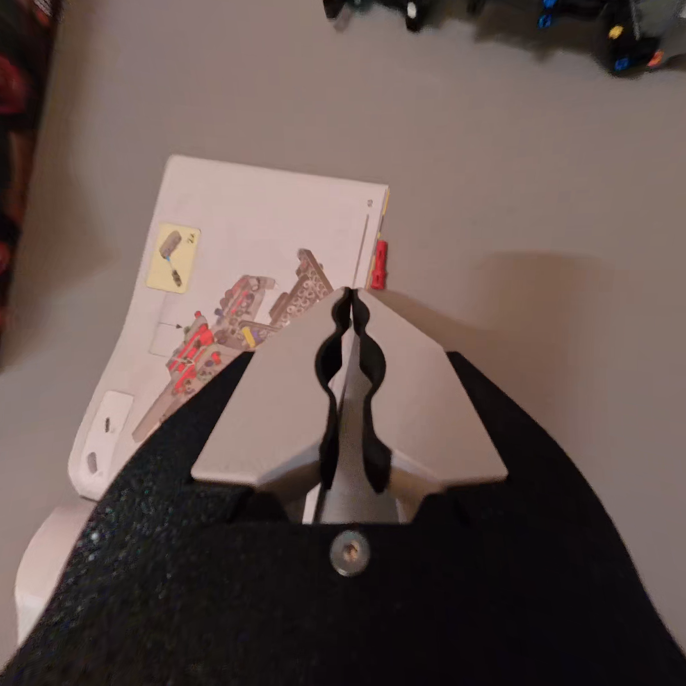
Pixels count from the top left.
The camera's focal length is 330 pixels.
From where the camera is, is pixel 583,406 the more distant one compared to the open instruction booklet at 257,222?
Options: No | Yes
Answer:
No
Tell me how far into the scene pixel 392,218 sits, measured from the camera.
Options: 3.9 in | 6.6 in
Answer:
6.6 in
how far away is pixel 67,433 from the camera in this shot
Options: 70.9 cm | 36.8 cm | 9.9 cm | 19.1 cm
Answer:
19.1 cm
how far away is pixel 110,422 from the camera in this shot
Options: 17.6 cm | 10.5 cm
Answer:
17.6 cm
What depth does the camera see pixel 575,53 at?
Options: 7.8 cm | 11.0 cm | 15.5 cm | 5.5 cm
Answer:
15.5 cm
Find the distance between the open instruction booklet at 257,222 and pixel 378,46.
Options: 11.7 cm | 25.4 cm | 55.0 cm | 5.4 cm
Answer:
11.7 cm
